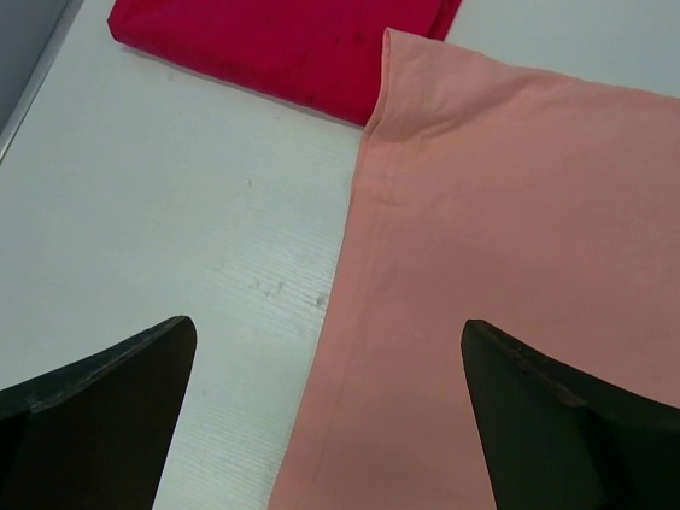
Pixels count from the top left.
> I wonder if the point at <269, 402> is further away from the camera than the point at <85, 64>. (yes/no)
No
> quick check: the point at <345, 390> or the point at <9, 134> closer to cam?
The point at <345, 390>
> What's the length of the vector from the point at <520, 97> to the point at <269, 402>?
28.4 centimetres
> Along the viewing direction, how far away is the point at <635, 156>?
33.2 centimetres
> How far is it from the point at <635, 156> over to the point at <85, 64>?
42.9 centimetres
> Find the distance between the point at <336, 53> and the camera.
33.8 centimetres
> depth from camera for the point at <520, 97>
34.8 centimetres
